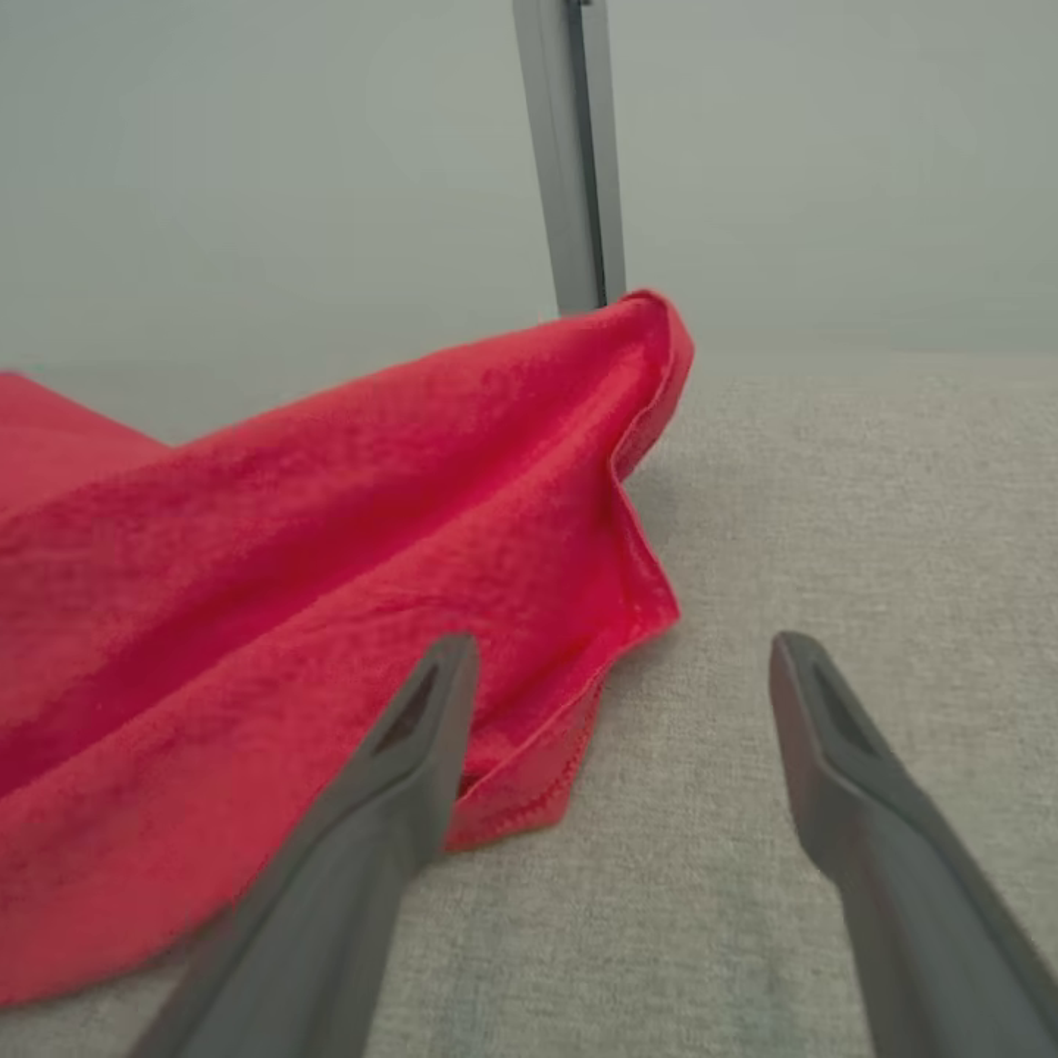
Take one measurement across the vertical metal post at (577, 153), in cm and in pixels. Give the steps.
Real size ≈ 6.5 cm
Edge pixels: (535, 158), (615, 150)
Apparent size = √((615 - 535)² + (158 - 150)²) = 80 px
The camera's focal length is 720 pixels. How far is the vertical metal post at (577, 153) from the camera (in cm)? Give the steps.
Distance = focal length · real size / apparent size = 720 · 6.5 / 80 = 58.5 cm
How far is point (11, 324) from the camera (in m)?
0.78
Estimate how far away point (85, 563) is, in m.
0.13
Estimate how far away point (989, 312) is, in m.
0.58
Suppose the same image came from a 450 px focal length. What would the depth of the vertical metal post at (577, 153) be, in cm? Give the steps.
Distance = focal length · real size / apparent size = 450 · 6.5 / 80 = 36.6 cm
